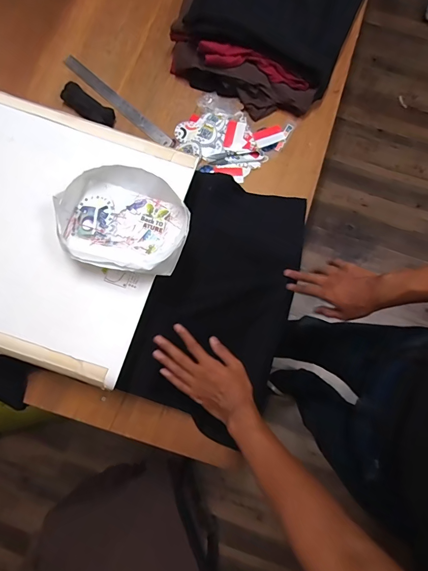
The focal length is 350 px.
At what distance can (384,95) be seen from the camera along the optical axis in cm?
172.4

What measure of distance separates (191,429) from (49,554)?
1.615ft

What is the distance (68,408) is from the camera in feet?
2.196

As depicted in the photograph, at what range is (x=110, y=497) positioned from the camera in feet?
2.852

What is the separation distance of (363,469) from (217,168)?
0.625 metres

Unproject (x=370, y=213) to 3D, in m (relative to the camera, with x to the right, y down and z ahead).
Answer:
(0.700, -0.320, 1.578)

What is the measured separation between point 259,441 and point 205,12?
30.92 inches

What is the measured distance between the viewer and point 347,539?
0.353 metres

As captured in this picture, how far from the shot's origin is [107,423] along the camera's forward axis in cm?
65.9

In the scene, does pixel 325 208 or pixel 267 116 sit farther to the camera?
pixel 325 208

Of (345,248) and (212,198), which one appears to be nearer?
(212,198)

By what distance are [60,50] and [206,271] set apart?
25.17 inches

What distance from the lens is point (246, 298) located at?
2.514 ft

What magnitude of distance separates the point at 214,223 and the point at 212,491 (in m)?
1.126

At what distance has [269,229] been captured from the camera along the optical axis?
0.729 metres

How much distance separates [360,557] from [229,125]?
0.759 meters

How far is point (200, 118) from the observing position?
78.2 cm

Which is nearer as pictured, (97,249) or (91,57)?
(97,249)

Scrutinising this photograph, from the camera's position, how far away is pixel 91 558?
80.6 cm

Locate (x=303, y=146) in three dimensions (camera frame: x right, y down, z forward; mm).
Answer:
(199, -308, 787)

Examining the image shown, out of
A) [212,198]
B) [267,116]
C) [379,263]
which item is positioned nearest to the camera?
[212,198]

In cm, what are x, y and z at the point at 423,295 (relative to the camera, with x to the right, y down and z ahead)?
(31.1, 1.4, 52.5)

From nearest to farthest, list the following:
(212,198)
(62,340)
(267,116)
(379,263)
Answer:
(62,340), (212,198), (267,116), (379,263)
